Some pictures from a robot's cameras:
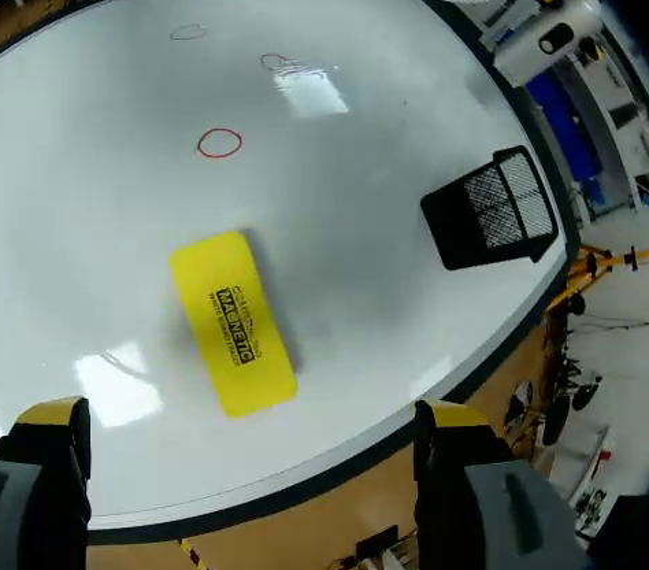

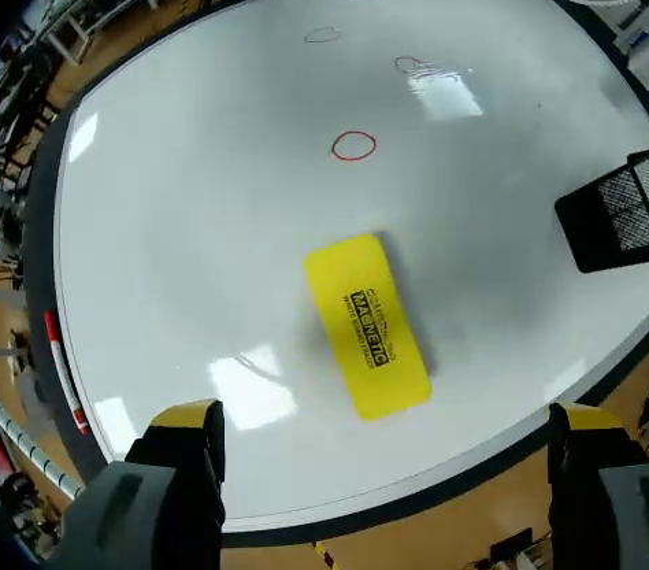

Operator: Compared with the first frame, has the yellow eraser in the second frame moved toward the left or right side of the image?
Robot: Right
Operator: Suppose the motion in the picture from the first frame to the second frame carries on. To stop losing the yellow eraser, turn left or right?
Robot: Right
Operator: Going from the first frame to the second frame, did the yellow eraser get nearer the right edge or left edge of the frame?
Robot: Right edge
